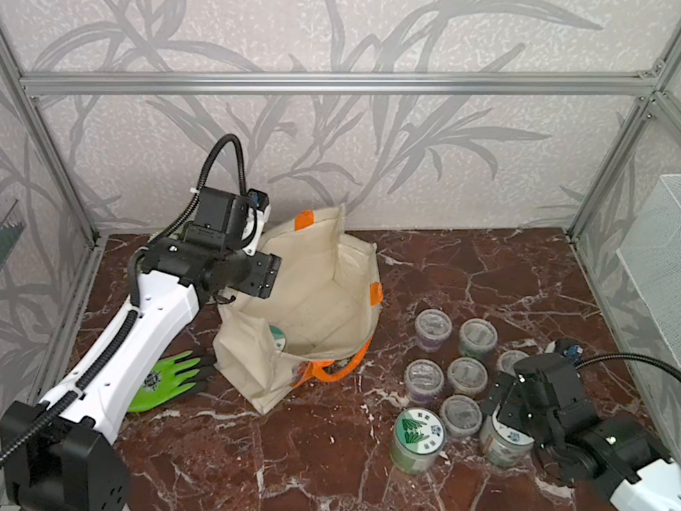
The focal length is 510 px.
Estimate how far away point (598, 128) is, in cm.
106.9
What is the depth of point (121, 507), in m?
0.501
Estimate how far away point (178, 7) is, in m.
0.878
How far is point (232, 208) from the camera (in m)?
0.642
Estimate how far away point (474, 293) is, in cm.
111.8
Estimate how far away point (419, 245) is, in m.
1.220
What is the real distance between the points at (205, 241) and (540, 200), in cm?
90.6
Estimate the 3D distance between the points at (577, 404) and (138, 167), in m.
0.960
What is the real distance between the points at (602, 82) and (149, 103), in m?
0.868
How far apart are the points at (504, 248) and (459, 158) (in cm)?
24.8
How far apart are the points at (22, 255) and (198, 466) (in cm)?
54.6
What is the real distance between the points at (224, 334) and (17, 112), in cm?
59.4
